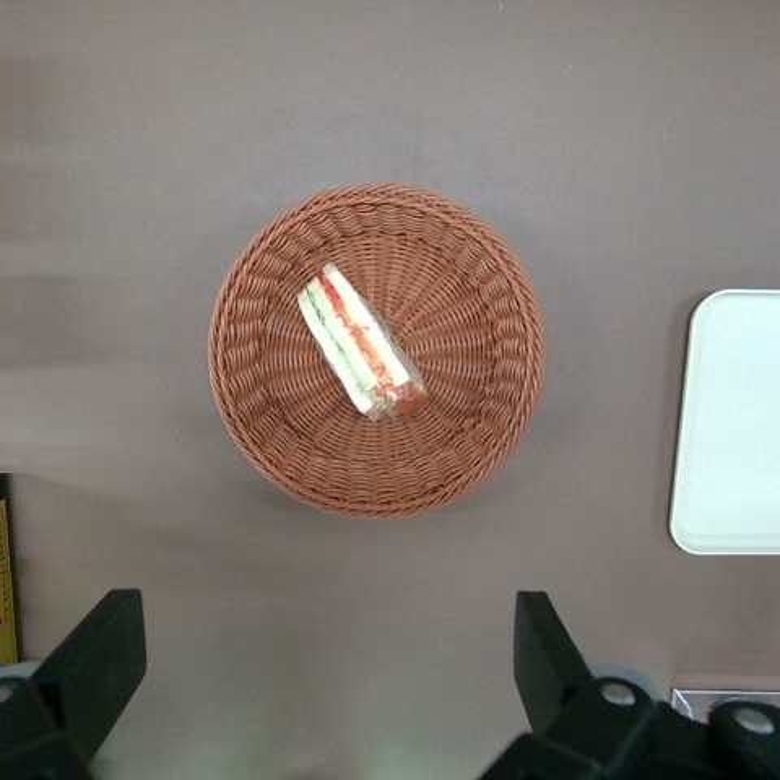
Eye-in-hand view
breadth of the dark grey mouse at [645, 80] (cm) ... not in this picture
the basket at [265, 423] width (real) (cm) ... 29.2
